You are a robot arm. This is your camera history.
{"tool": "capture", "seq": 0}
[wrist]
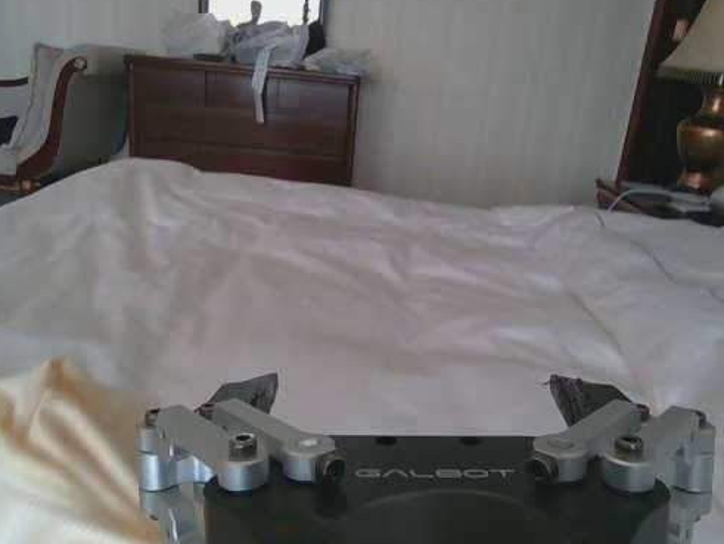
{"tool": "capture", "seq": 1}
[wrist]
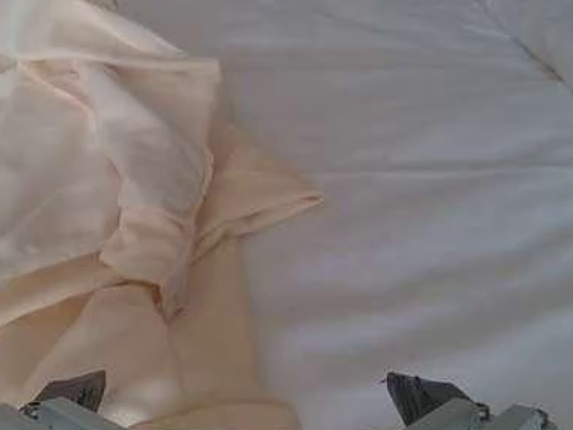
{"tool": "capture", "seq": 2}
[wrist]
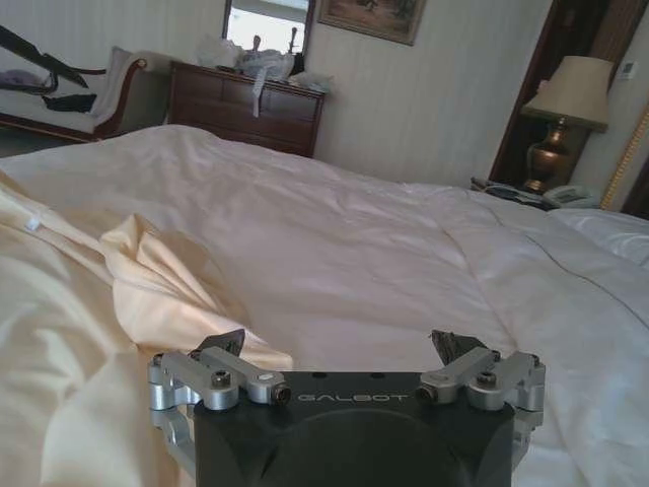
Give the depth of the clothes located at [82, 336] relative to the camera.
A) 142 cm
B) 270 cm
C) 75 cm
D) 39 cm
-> D)
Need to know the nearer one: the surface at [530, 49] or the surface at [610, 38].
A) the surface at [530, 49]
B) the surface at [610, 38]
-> B)
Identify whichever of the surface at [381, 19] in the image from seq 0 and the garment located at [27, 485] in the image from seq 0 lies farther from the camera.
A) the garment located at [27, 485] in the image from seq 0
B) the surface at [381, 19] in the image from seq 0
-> B)
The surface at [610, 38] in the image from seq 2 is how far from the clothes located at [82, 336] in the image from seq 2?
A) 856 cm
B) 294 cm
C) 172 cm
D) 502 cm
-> B)
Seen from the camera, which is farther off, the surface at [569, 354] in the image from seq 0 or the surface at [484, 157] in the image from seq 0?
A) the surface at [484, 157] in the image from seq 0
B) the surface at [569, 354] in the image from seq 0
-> A)
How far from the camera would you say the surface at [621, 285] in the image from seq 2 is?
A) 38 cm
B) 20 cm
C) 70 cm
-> C)
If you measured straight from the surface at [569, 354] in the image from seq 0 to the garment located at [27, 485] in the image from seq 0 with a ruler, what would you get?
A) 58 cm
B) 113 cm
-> A)
